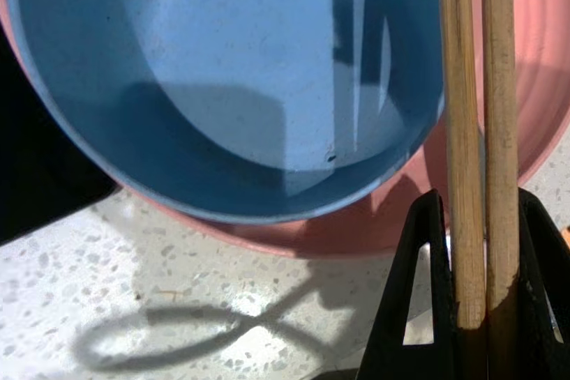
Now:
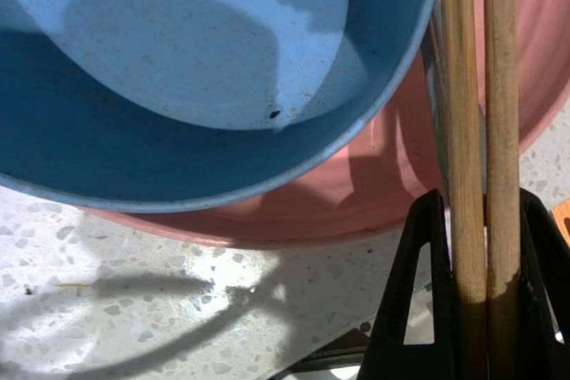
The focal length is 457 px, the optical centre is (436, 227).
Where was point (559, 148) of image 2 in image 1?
[559, 182]
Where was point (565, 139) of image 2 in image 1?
[563, 175]
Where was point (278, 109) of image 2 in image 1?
[334, 155]
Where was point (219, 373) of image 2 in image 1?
[277, 369]
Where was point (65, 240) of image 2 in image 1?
[167, 256]
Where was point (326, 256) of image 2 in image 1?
[366, 272]
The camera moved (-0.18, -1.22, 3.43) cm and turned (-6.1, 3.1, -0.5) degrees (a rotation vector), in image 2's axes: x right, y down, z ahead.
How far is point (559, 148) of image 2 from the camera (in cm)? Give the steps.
Match in image 1: (559, 182)
Lens distortion: small
Without the rotation = (559, 182) rotated by (6.1, -3.1, 0.5) degrees = (535, 134)
Parallax in x = 535 − 559 = -24 px
Pixels from centre = 535 − 436 = 99 px
Depth = (focal length × move right − pixels from centre × move ahead) ÷ parallax = (457 × (-0.18) − 99 × 3.43) ÷ (-24) = (-82.26 − 339.57) ÷ (-24) = -421.83 ÷ (-24) = 17.6 cm
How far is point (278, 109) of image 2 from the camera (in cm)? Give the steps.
Match in image 1: (334, 155)
Lens distortion: small
Without the rotation = (334, 155) rotated by (6.1, -3.1, 0.5) degrees = (306, 102)
Parallax in x = 306 − 278 = 28 px
Pixels from centre = 306 − 436 = -130 px
Depth = (focal length × move right − pixels from centre × move ahead) ÷ parallax = (457 × (-0.18) − (-130) × 3.43) ÷ 28 = (-82.26 − (-445.9)) ÷ 28 = 363.64 ÷ 28 = 13.0 cm
